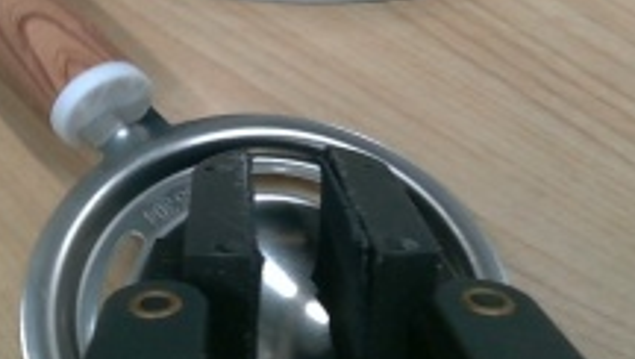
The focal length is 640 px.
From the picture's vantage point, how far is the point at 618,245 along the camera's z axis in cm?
11.3

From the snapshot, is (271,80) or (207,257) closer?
(207,257)

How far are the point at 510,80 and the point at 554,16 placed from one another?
0.02 meters

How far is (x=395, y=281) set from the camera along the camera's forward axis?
0.07 metres

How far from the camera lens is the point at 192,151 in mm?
99

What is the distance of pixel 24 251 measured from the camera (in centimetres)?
11.5

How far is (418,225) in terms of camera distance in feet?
0.26

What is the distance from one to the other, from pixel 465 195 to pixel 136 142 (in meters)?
0.06

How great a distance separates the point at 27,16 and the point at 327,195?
0.07 metres

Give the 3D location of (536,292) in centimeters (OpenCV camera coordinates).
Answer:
(3.6, 1.9, 10.9)

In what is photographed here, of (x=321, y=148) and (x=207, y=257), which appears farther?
(x=321, y=148)

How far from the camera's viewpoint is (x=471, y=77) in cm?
13.0

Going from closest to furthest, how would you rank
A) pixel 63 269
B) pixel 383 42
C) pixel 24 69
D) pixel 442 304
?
pixel 442 304 → pixel 63 269 → pixel 24 69 → pixel 383 42

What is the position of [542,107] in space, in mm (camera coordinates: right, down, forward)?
(42, -14, 126)

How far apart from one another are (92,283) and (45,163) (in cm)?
4.2

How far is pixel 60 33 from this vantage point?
0.376 ft

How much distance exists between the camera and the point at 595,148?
0.12 metres

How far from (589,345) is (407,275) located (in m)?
0.05

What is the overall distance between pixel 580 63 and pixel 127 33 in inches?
3.72

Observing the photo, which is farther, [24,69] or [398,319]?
[24,69]

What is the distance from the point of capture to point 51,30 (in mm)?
115

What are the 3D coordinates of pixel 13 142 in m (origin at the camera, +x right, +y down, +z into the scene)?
(-0.063, -0.008, 0.127)

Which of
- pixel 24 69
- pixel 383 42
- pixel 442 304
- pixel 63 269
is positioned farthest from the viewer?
pixel 383 42
